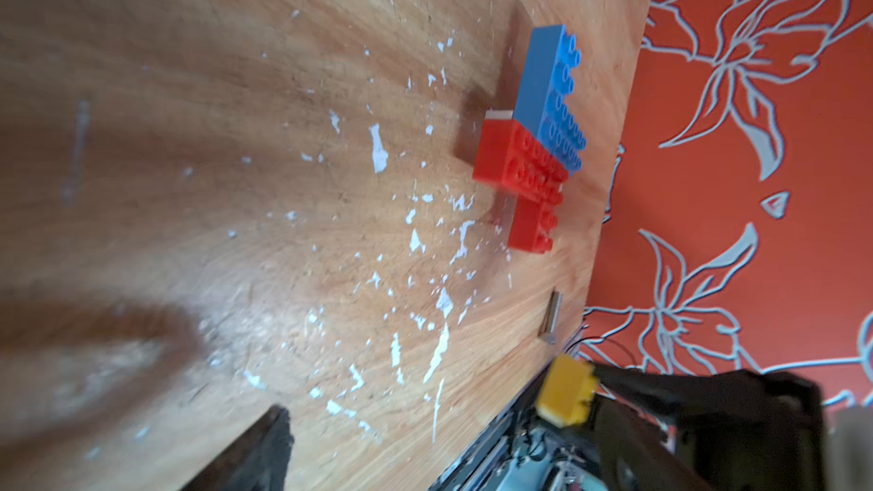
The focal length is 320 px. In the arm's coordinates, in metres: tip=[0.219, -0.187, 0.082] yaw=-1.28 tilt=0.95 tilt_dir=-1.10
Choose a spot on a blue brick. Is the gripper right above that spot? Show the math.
Blue brick: pixel (553, 56)
Going straight down, the gripper lands at: (303, 340)
Error right in the picture ≈ 0.149 m
Error up in the picture ≈ 0.114 m
Picture right, in the arm's axes = (cos(yaw), sin(yaw)) = (cos(-1.28), sin(-1.28)) = (0.287, -0.958)
Picture up, in the arm's axes = (-sin(yaw), cos(yaw)) = (0.958, 0.287)
Move = error right × picture right + error up × picture up = 0.149 × (0.287, -0.958) + 0.114 × (0.958, 0.287) = (0.152, -0.110) m
Goal = tip + move = (0.219, -0.187) + (0.152, -0.110) = (0.371, -0.297) m
Distance to move = √(0.152² + (-0.110)²) = 0.188 m
Lined up (within 0.02 m)? 0.188 ≥ 0.02, so no
